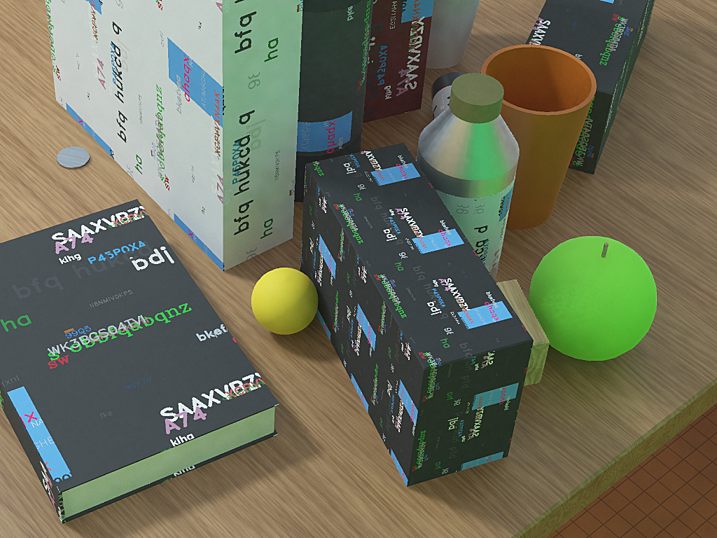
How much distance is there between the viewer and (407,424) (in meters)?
0.750

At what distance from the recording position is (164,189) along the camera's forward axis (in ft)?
2.966

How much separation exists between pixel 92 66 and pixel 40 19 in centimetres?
16.9

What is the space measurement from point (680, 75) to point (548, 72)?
198mm

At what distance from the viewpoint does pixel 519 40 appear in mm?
1082

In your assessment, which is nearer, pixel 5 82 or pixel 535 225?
pixel 535 225

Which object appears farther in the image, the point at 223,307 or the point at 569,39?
the point at 569,39

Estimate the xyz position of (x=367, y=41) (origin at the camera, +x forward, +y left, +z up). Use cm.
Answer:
(87.6, -0.5, 14.1)

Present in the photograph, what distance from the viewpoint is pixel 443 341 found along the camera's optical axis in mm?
720

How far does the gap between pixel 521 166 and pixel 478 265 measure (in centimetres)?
14.3

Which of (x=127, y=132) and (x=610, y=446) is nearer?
(x=610, y=446)

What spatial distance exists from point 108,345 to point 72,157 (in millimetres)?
198

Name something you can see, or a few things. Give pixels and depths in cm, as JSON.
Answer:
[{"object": "coin", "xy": [73, 157], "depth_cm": 94.9}, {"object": "ball", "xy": [284, 300], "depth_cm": 82.2}]

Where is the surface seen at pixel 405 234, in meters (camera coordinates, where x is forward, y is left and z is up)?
(0.775, -0.026, 0.019)

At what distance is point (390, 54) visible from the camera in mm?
964

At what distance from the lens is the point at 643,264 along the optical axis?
82.5 cm

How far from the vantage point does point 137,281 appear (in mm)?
836

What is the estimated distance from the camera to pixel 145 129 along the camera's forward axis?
0.890 metres
